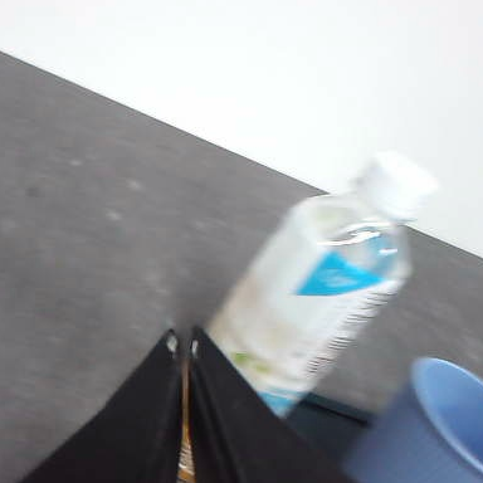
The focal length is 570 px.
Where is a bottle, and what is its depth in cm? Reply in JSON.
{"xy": [333, 263], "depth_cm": 25.7}
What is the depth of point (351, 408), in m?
0.45
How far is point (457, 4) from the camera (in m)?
0.69
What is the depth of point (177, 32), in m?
0.69
